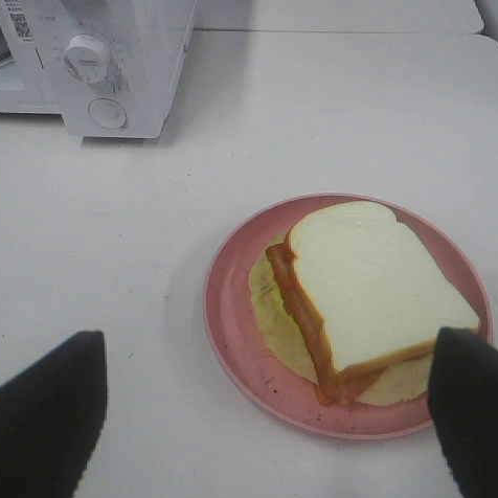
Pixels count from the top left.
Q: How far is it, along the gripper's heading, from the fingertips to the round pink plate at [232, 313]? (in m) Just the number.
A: 0.25
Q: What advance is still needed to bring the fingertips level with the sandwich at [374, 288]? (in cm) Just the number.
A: 22
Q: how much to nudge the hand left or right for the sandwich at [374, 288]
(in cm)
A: 8 to the right
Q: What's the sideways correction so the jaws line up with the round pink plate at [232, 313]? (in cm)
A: 2 to the left
